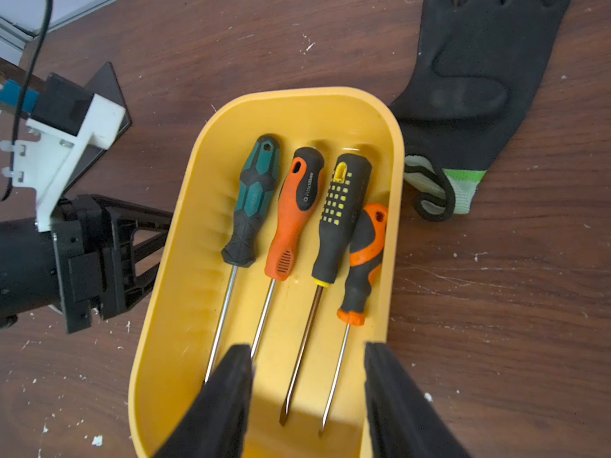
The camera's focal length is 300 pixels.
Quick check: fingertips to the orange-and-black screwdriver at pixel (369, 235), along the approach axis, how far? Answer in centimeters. That'd be 11 centimeters.
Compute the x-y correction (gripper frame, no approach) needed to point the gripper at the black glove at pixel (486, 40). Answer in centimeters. Aligning the claw with the black glove at pixel (486, 40) in the gripper frame takes 14 centimeters right and 8 centimeters up.
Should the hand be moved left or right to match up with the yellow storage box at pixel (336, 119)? I'm going with right.
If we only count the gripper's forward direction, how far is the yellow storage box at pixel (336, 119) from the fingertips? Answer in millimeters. Roughly 163 millimeters ahead of the tips.
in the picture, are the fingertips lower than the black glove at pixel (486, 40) Yes.
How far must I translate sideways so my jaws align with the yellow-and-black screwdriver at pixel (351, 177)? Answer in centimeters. Around 4 centimeters right.
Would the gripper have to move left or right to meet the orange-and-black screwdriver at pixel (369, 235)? Right, as far as I can tell.
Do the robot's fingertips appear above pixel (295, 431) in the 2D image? Yes.
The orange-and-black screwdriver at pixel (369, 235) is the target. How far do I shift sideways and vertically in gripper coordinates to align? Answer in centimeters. It's 5 centimeters right and 3 centimeters down in the gripper's frame.
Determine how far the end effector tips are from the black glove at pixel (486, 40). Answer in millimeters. approx 243 millimeters
